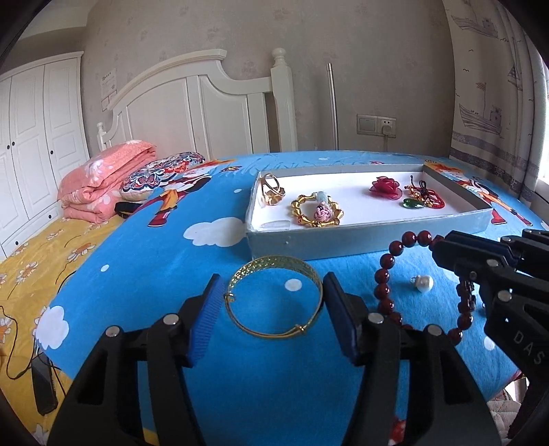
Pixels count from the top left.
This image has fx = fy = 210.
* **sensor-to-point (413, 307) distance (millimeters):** 117
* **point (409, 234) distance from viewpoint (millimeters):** 127
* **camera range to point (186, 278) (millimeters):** 171
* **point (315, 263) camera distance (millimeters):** 172
